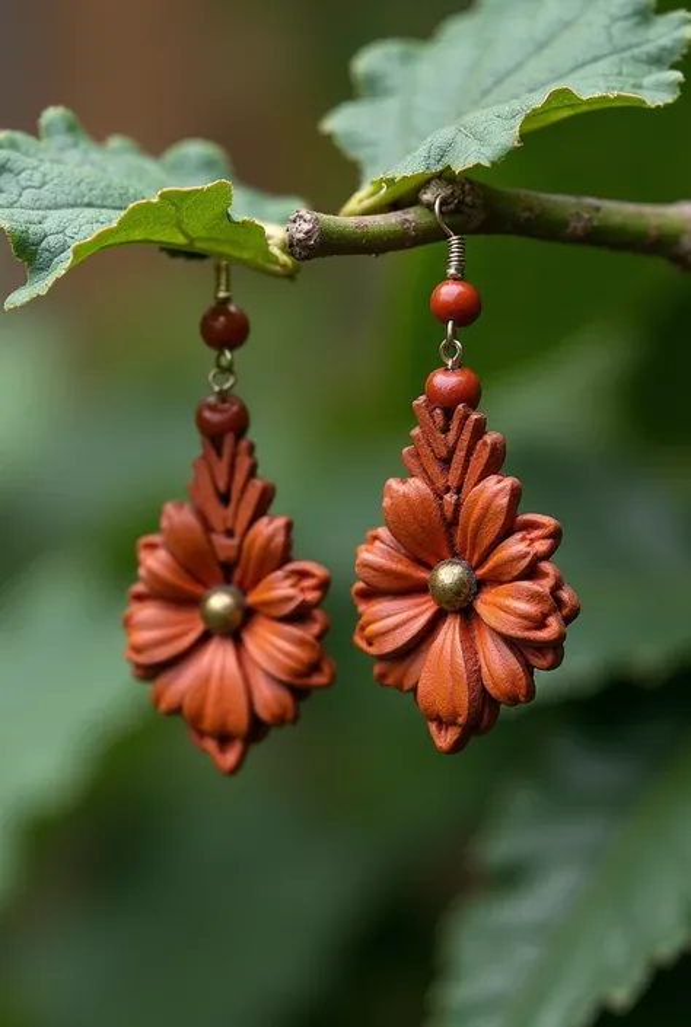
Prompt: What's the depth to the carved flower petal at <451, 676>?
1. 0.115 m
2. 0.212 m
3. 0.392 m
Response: 2

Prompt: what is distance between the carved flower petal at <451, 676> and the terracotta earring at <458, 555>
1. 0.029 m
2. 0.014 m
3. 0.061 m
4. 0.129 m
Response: 2

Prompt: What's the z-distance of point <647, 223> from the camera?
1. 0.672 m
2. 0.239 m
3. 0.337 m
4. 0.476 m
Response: 2

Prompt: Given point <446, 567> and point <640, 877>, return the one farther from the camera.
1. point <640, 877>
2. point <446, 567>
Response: 1

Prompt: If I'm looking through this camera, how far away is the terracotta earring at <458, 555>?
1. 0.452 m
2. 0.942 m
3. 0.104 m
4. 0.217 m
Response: 4

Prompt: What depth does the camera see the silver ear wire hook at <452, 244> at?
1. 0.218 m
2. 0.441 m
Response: 1

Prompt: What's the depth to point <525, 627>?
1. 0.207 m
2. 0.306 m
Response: 1

